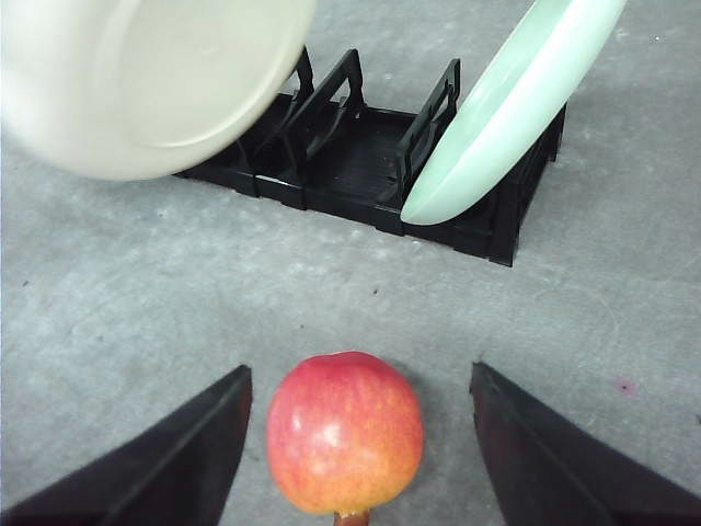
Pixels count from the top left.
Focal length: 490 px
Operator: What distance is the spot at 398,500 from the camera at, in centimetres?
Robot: 26.3 cm or so.
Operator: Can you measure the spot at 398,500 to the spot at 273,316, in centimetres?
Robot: ~14.7 cm
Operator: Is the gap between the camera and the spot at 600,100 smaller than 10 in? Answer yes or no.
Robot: no
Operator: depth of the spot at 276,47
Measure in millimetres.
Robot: The depth is 295 mm.
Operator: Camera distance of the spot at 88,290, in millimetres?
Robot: The depth is 396 mm.
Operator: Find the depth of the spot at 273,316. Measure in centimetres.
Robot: 34.8 cm, roughly.
